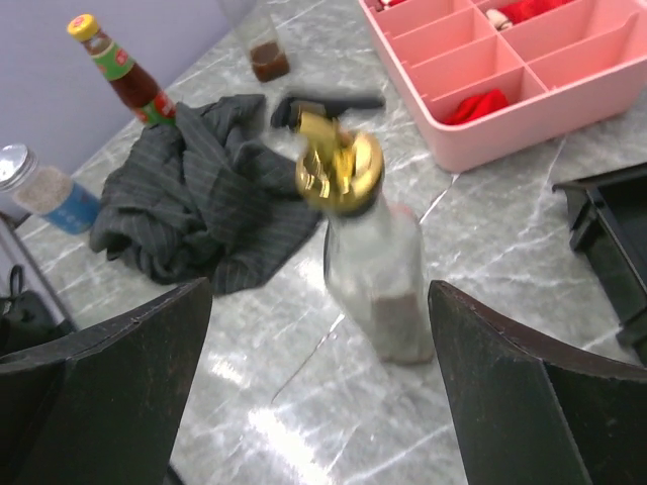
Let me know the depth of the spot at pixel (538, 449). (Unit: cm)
about 6.9cm
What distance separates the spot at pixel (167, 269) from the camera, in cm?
about 42.3cm
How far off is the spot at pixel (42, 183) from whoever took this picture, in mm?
about 442mm
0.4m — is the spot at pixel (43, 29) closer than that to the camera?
nope
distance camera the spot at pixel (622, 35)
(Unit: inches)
about 15.8in
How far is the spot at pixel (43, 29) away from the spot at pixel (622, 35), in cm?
about 72.1cm
